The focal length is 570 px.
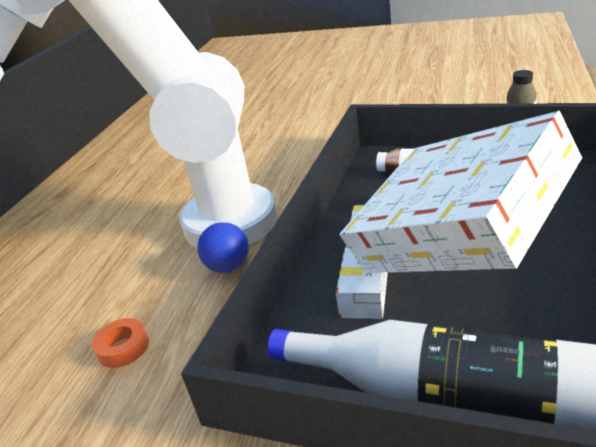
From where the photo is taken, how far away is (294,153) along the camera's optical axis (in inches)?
39.87

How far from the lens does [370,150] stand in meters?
0.97

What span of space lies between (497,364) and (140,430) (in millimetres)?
346

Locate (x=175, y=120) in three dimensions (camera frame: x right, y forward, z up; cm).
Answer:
(-14.9, 69.4, 12.6)

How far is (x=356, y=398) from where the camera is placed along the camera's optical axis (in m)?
0.46

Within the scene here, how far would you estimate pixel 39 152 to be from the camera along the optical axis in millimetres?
1065

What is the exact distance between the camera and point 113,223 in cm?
90.5

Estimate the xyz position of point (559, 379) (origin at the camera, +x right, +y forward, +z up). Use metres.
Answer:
(0.208, 0.448, -0.124)

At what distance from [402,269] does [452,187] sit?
102 millimetres

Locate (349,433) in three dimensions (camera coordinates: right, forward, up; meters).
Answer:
(0.044, 0.482, -0.178)

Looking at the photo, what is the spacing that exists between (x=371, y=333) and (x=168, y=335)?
10.54 inches

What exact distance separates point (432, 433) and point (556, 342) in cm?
13.3

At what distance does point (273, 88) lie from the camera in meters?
1.31

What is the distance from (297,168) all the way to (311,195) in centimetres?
19.8

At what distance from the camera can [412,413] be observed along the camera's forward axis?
1.446ft

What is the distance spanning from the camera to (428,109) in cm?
91.4

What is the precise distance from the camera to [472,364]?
0.47m
